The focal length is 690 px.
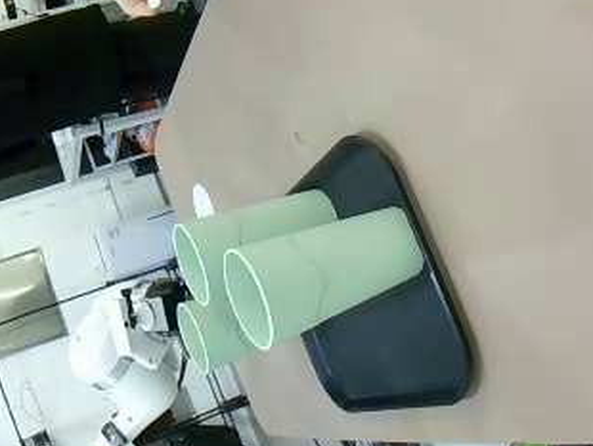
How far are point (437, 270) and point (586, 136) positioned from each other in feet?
0.70

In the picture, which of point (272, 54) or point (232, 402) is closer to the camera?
point (272, 54)

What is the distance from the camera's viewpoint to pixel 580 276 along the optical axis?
0.44 meters

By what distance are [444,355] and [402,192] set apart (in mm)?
153

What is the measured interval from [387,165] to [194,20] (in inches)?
93.07

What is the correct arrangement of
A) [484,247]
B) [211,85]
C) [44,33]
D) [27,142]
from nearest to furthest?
[484,247] → [211,85] → [44,33] → [27,142]

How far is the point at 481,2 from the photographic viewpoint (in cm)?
44.9

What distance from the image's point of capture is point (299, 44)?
0.69 metres

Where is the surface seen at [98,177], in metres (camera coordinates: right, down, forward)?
(-1.325, -0.318, 4.536)

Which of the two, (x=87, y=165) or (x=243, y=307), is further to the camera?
(x=87, y=165)

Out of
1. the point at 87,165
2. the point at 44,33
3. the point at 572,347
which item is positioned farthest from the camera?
the point at 87,165

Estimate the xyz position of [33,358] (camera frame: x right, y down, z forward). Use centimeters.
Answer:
(-164.0, 82.7, 405.9)

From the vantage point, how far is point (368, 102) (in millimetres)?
613

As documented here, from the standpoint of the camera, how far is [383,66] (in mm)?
573

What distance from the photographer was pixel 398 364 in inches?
27.30

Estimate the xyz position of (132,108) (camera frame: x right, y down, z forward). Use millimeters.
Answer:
(-842, -599, 3501)

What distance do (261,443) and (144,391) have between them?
361.1cm

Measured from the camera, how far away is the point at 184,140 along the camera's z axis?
3.645 ft

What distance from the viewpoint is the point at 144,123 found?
3.68 m

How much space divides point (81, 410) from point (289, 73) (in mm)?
3812

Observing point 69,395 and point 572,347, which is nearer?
point 572,347

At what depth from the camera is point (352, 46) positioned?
0.61 m

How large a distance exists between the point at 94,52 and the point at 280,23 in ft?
6.21
